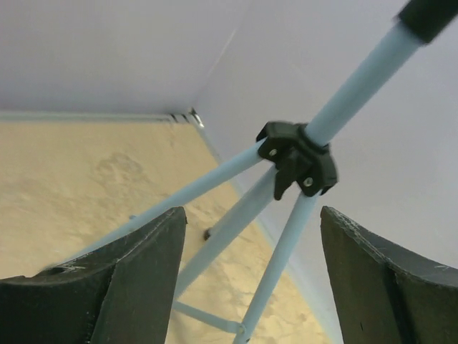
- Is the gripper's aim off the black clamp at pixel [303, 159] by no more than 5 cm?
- yes
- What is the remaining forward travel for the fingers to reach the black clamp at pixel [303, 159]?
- 2.5 in
